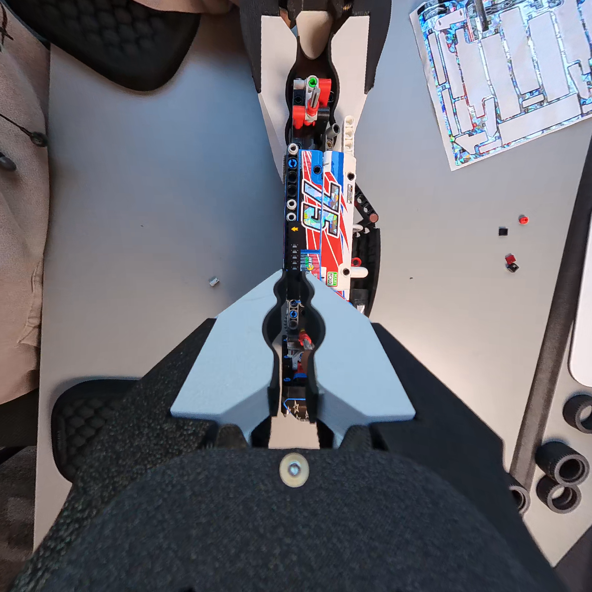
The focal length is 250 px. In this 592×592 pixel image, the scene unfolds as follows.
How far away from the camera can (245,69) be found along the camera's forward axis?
0.260 metres

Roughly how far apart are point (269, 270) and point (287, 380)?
14.7 centimetres

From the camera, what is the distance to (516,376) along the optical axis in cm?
29.8

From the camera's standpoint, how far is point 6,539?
1.099 metres

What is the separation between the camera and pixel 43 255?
0.275 meters

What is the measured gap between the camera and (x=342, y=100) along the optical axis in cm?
18.1

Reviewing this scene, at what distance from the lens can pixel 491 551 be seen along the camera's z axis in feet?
0.131

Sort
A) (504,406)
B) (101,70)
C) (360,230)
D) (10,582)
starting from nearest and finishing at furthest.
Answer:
(360,230) < (101,70) < (504,406) < (10,582)

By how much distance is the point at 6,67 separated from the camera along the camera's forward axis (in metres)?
0.218

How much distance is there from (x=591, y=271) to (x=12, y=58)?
0.624 m

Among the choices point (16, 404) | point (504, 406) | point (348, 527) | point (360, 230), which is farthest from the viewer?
point (16, 404)

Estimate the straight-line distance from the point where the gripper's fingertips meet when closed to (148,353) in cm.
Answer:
23.6

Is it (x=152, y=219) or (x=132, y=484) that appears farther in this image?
(x=152, y=219)

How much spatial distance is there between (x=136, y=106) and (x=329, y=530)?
0.369 meters

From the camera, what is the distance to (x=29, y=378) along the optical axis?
0.993ft

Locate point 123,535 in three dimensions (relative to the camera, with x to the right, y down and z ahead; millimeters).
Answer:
(-29, 40, 41)

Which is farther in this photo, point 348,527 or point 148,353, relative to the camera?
point 148,353

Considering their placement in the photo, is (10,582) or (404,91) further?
(10,582)

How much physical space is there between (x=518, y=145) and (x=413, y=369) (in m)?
0.339

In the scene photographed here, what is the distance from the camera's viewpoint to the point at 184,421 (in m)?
0.062

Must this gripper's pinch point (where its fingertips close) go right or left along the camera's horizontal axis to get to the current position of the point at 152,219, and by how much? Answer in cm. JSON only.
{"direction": "left", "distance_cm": 15.9}

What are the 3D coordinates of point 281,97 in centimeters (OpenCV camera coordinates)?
(-1.1, -14.5, 18.1)

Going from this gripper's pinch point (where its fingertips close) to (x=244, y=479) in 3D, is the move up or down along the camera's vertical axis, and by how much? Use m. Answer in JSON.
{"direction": "down", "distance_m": 0.050}

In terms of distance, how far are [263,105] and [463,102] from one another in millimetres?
226

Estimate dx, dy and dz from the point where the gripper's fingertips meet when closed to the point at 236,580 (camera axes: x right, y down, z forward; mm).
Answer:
(-9, 57, -115)

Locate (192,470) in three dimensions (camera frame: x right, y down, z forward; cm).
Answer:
(-2.1, 3.5, 4.9)

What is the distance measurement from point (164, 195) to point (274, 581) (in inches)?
12.38
